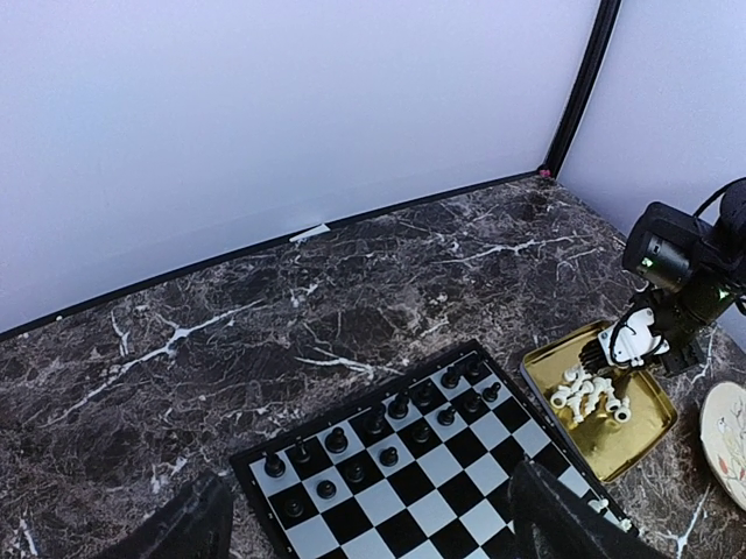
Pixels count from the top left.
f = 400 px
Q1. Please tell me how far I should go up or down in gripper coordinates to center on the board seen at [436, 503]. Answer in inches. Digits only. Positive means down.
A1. 8.0

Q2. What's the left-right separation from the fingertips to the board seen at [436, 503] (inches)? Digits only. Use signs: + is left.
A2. -2.3

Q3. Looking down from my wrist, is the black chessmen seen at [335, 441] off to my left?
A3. Yes.

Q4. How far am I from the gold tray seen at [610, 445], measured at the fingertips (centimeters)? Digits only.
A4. 39.5

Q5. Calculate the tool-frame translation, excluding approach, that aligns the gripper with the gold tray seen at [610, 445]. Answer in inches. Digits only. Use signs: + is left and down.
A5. (-10.5, 8.7)

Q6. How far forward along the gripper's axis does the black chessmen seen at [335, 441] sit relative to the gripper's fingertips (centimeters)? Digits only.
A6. 17.2

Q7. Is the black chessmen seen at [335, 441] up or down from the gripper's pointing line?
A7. down

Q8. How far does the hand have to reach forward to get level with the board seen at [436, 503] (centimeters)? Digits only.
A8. 13.2

